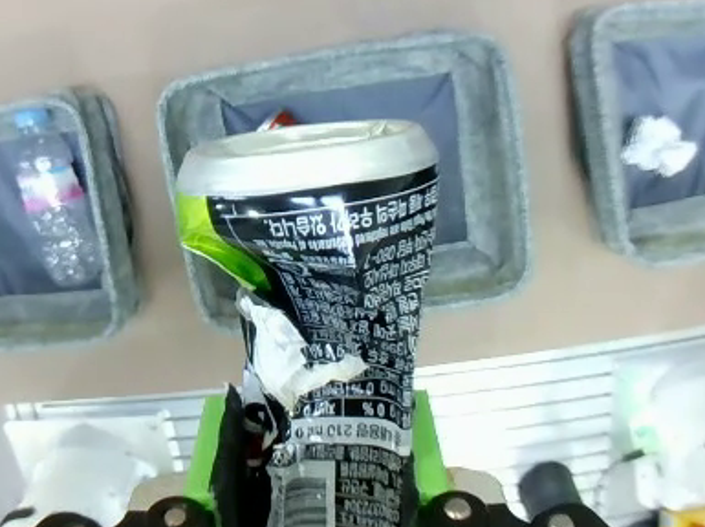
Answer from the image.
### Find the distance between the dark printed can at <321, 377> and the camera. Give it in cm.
12.5

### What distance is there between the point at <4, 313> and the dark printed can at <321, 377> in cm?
61.9

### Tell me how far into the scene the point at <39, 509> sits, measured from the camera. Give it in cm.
66.3

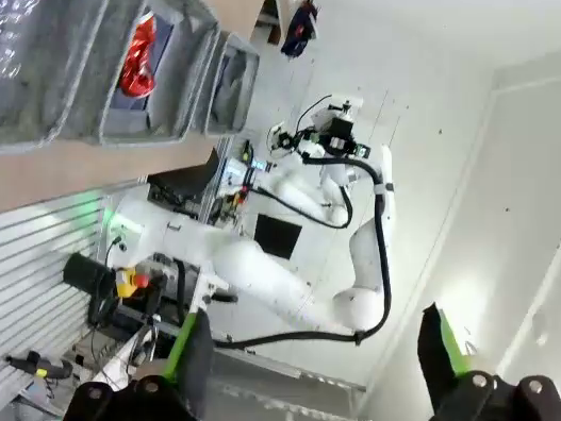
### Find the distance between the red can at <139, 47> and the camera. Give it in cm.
44.8

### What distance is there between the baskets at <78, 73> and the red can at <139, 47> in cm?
18.4

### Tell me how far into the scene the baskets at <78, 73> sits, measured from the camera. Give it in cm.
28.9

